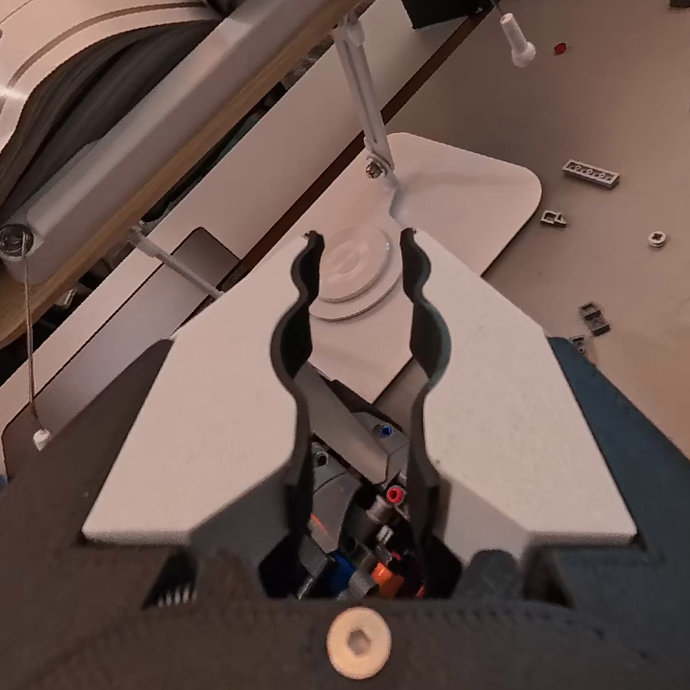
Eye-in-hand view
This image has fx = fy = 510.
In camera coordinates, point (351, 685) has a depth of 5.1cm.
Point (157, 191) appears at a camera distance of 20.3cm.
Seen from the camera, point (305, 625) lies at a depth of 5.4cm.
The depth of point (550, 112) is 32.0cm.
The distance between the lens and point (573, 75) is 32.5cm.
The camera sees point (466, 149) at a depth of 34.5cm.
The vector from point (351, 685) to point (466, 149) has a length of 35.1cm.
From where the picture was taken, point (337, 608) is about 5.6cm away.
